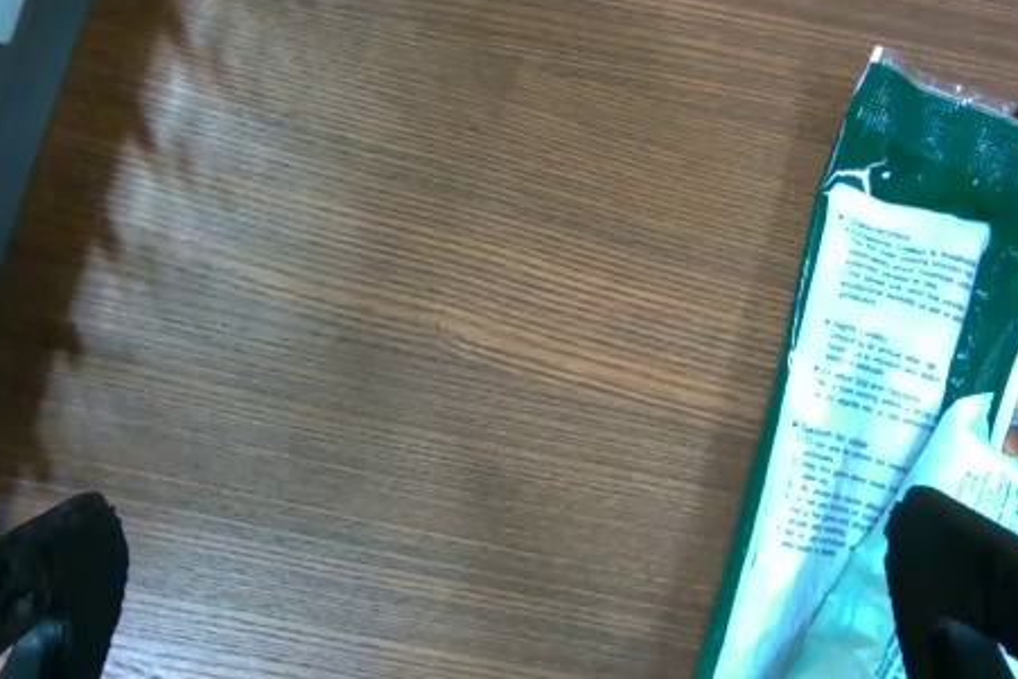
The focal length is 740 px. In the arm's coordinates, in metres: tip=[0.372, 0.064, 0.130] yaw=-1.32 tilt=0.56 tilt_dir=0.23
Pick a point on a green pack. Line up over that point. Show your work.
Green pack: pixel (1010, 258)
Going straight down, the gripper lands at: (490, 426)
Offset right in the image: about 0.165 m
Offset up in the image: about 0.054 m
Image right, in the arm's axes = (cos(yaw), sin(yaw)) = (cos(-1.32), sin(-1.32)) = (0.248, -0.969)
Image up, in the arm's axes = (-sin(yaw), cos(yaw)) = (0.969, 0.248)
Move = offset right * image right + offset up * image up = 0.165 * (0.248, -0.969) + 0.054 * (0.969, 0.248) = (0.093, -0.146) m
New position = tip + move = (0.372, 0.064) + (0.093, -0.146) = (0.465, -0.082) m
Distance to move = sqrt(0.093^2 + (-0.146)^2) = 0.173 m
Lined up before the move (within 0.02 m)? 0.173 >= 0.02, so no
